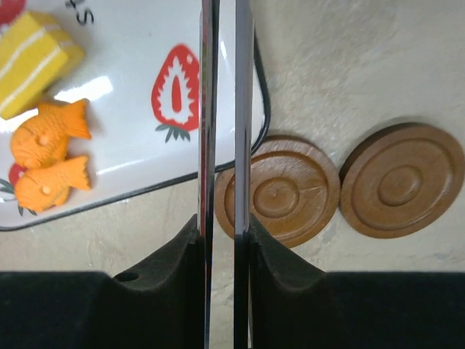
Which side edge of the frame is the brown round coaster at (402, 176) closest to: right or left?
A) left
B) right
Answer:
B) right
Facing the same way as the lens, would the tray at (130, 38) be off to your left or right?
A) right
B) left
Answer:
B) left
